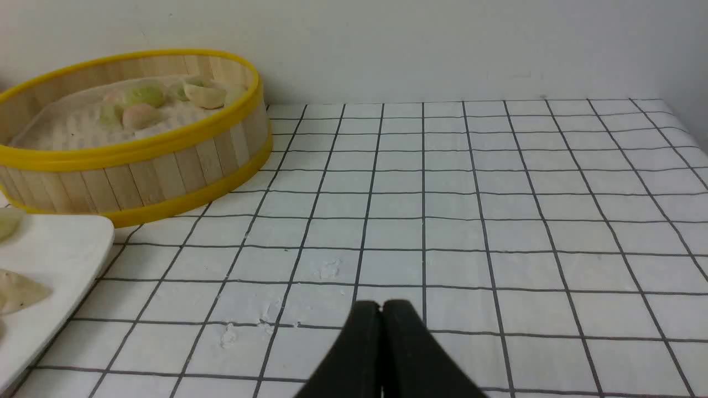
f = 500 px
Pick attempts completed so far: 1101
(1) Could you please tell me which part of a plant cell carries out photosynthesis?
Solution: The chloroplast
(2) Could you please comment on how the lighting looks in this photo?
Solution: Soft and rather dim
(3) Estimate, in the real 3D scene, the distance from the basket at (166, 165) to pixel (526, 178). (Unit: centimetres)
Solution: The distance is about 30.8 cm.
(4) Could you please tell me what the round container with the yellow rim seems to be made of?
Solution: It seems to be made of wood or bamboo.
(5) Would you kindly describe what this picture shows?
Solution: A white tiled surface holds a round steamer-style basket with food-like items in it and a white plate at the left, with a dark gripper at the bottom edge.
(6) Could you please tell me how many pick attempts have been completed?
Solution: 1101 pick attempts
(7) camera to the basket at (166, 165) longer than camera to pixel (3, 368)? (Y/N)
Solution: Y
